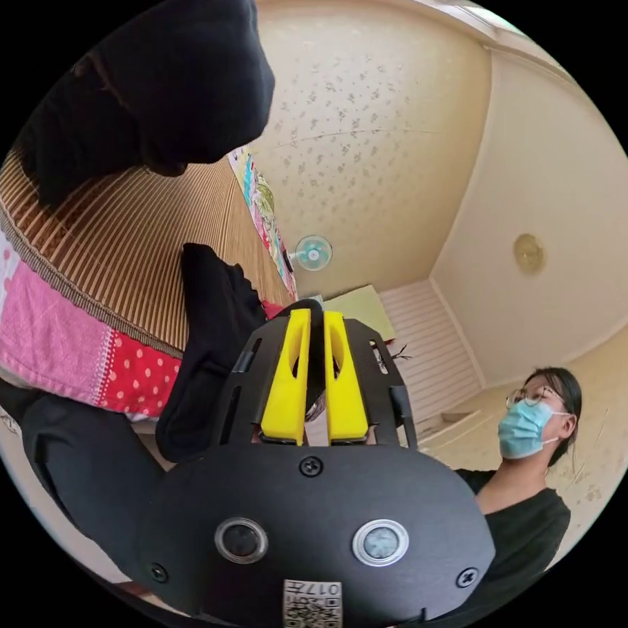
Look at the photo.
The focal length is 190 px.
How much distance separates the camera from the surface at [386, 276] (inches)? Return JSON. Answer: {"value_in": 144.9}
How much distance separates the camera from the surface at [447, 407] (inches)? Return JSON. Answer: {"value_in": 112.6}
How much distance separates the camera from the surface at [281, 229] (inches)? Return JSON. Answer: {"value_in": 94.4}
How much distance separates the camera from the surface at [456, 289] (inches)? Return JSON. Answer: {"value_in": 128.2}
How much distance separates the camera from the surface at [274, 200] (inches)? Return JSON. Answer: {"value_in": 80.7}
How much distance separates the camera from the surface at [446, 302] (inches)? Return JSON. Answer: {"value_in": 143.5}
